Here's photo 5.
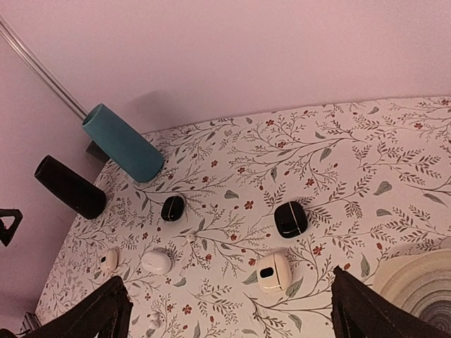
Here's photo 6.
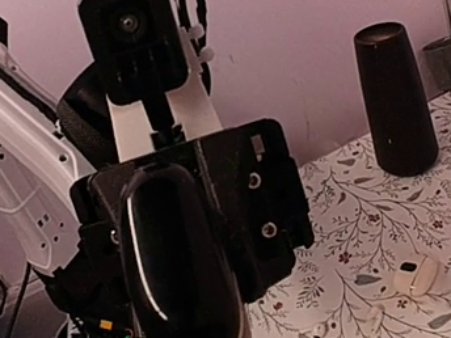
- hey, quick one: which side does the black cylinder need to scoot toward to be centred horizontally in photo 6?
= left
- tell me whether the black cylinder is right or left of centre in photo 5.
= left
